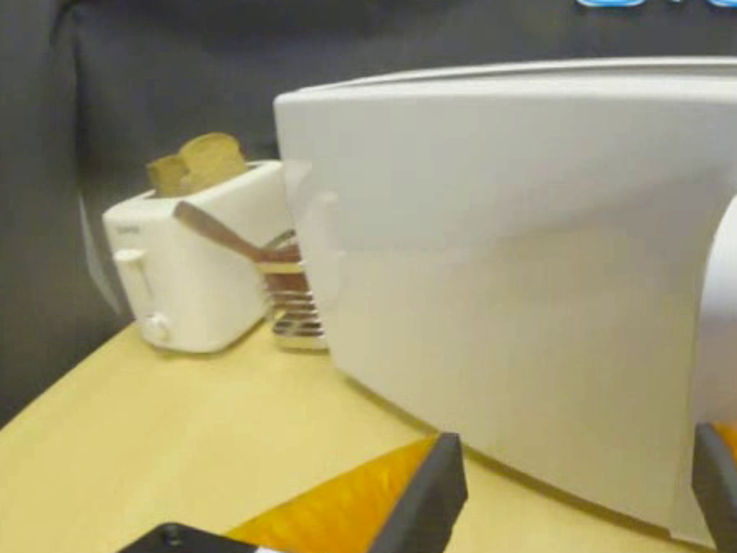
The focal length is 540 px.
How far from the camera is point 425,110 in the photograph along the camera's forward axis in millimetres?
205

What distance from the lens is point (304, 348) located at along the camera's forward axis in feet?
1.727

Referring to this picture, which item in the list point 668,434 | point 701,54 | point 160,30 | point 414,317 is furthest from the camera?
point 160,30

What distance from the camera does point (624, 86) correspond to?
129 millimetres

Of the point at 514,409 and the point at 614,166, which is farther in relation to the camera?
the point at 514,409

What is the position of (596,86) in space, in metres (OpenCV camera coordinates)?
(0.066, -0.066, 0.137)

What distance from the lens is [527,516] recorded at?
0.921ft

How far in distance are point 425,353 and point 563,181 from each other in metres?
0.160

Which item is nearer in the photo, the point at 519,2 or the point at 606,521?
the point at 606,521

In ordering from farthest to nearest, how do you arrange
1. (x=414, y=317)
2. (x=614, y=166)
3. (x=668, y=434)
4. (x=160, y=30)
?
1. (x=160, y=30)
2. (x=414, y=317)
3. (x=668, y=434)
4. (x=614, y=166)

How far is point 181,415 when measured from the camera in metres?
0.442

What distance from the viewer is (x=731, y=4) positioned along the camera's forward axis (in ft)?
1.827

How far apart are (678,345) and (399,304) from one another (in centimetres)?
16.7

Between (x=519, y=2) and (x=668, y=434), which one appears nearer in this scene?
(x=668, y=434)

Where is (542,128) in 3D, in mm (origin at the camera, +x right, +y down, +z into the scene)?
(56, -55, 159)

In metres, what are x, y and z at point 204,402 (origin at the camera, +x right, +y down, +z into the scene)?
(-0.159, 0.131, 0.459)

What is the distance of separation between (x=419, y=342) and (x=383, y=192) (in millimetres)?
96

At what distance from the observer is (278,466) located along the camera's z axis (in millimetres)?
370

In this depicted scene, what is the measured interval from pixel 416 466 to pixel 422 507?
0.060 feet

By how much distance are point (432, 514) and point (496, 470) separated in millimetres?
226

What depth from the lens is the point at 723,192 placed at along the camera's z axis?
4.56 inches

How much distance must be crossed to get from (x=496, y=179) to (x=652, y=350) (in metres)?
0.090

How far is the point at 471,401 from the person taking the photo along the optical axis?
274 millimetres
